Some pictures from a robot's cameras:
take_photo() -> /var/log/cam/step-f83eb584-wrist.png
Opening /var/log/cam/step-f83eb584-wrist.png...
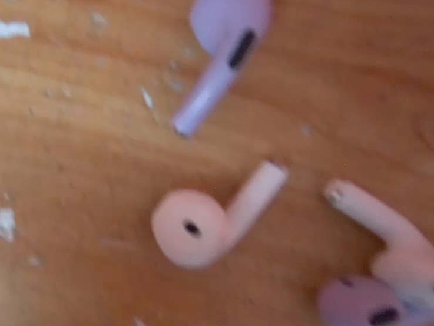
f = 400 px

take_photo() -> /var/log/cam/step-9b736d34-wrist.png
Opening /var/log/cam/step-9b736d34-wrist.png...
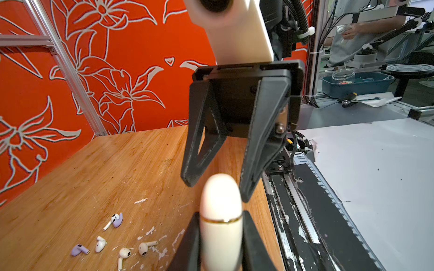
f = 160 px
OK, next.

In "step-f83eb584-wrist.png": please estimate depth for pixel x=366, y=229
11.3 cm

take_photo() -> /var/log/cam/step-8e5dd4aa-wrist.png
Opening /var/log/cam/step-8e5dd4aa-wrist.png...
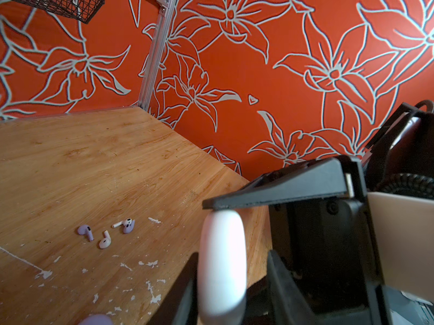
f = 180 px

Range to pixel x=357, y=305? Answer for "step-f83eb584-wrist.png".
9.8 cm

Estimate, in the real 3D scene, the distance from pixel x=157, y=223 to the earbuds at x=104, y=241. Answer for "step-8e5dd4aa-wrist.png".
10.1 cm

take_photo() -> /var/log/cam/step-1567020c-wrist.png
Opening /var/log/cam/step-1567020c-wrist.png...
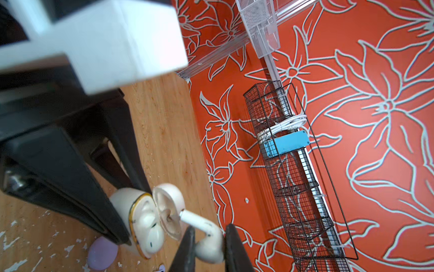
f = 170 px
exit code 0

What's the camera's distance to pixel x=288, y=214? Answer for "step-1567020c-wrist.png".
62.2 cm

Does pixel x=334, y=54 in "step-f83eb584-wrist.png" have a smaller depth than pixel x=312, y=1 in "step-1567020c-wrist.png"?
yes

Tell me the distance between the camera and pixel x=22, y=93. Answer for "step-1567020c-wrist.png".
7.5 cm

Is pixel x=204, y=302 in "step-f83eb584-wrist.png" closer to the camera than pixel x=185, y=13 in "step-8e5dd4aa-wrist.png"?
yes

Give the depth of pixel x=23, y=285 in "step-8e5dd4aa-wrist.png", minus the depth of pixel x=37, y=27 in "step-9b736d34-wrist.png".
-31.5 cm

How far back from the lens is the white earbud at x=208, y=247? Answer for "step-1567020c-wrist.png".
8.8 cm

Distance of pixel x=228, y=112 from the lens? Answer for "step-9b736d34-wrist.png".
15.8 cm

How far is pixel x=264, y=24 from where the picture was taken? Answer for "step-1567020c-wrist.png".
53.0 cm

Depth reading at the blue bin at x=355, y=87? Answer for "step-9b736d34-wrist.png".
64.8 cm

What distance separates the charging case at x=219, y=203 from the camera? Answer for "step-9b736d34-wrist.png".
7.5 cm

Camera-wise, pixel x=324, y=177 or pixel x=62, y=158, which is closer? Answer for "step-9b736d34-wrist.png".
pixel x=324, y=177

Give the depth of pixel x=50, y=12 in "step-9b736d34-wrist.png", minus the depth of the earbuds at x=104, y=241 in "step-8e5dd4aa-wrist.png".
25.1 cm

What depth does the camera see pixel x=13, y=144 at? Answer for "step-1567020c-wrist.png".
6.8 cm

